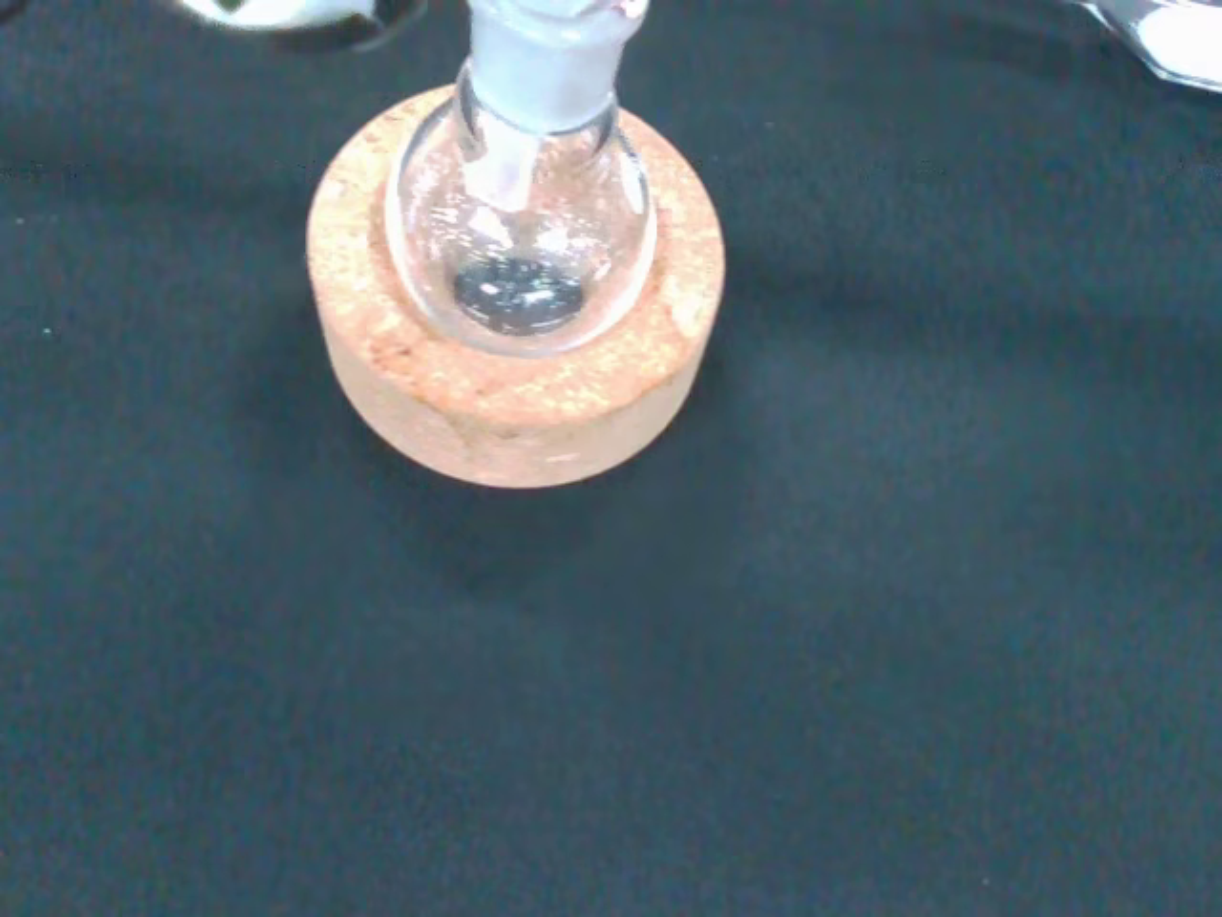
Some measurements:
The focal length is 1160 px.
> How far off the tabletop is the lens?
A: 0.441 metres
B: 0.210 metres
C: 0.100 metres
B
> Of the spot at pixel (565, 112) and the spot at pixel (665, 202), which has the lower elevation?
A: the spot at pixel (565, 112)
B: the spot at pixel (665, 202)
B
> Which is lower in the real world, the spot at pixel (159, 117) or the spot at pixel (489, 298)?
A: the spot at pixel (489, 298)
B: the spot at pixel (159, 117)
B
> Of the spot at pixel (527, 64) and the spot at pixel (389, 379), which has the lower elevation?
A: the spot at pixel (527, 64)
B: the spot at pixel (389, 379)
B
